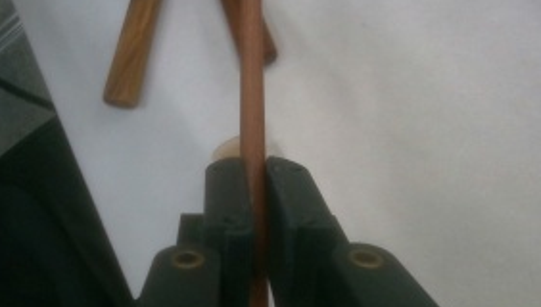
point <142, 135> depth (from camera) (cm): 19.2
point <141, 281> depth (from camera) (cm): 17.1
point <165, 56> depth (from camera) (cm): 20.1
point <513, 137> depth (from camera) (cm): 15.6
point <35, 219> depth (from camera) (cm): 24.4
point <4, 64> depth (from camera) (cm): 110.4
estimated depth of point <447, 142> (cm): 16.0
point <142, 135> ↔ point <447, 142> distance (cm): 12.8
